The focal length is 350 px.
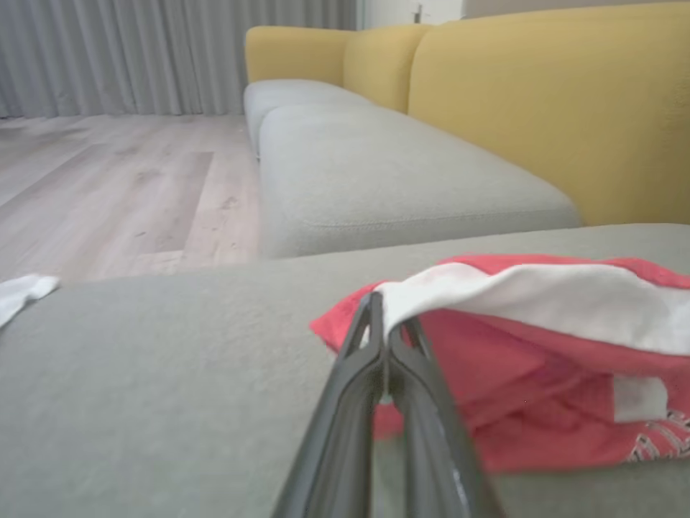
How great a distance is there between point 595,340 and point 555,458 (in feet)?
0.21

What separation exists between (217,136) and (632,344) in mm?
2708

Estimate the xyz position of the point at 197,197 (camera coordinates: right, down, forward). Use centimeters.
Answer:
(-59.9, -25.0, 151.9)

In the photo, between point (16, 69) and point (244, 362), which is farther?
point (16, 69)

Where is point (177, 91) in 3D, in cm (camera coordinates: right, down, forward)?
(-140.2, -141.4, 315.8)

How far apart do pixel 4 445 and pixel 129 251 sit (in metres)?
1.07

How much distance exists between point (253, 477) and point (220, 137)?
2.64 meters

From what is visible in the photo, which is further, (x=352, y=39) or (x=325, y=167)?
(x=352, y=39)

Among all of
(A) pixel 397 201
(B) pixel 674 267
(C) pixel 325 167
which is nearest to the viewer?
(B) pixel 674 267

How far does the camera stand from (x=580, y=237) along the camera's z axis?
39.7cm

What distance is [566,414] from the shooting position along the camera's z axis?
0.16 m

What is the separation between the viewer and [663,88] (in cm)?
51.4

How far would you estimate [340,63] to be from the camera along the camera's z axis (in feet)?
8.13

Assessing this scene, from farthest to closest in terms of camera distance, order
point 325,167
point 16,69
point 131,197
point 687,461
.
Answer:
point 16,69 → point 131,197 → point 325,167 → point 687,461

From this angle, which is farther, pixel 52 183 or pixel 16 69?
pixel 16 69

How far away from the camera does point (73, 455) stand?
0.17m

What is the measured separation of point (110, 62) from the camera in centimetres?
298.3

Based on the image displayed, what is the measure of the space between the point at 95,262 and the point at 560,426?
1.23 meters

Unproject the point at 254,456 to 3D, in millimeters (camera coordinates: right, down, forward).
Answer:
(-43, 93, 166)

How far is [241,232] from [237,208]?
0.718 feet

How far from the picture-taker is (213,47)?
10.048 feet

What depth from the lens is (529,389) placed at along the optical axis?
15.0 cm

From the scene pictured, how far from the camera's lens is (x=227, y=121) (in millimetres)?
2971
